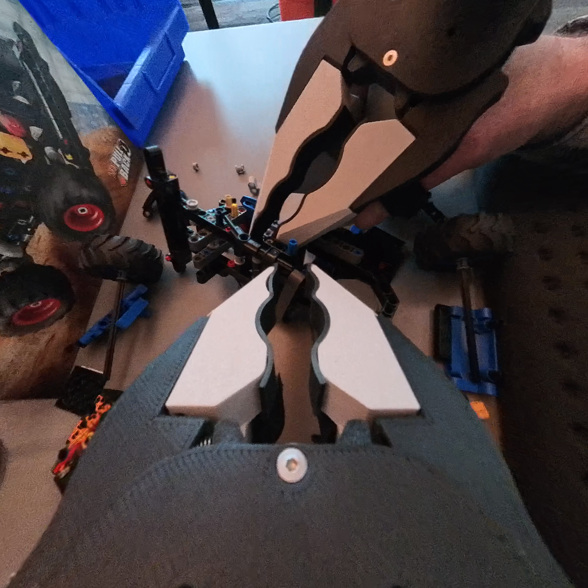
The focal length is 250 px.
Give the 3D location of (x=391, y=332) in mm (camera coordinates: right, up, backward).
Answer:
(34, -14, -87)

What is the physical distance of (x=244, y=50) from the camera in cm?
34.6

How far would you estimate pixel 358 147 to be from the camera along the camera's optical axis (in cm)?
12.1

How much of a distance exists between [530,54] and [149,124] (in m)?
0.353

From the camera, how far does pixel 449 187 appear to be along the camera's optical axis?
21.8cm

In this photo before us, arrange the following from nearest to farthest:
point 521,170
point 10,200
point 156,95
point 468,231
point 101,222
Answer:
point 468,231
point 10,200
point 521,170
point 101,222
point 156,95

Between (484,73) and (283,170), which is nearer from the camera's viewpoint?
(484,73)

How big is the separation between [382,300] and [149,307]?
0.633 feet

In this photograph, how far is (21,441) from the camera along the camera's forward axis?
0.190 metres

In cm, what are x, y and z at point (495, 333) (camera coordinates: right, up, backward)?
(13.2, -2.6, -16.1)

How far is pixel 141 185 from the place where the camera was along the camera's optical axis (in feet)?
0.905

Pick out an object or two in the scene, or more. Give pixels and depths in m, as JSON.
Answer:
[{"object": "blue bin", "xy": [111, 47], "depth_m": 0.362}]

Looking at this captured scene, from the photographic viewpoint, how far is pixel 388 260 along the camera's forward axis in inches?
7.63

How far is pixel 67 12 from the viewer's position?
1.097ft

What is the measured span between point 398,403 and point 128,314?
197 mm

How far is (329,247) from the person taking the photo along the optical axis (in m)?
0.161

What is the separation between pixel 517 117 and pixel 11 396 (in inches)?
13.43
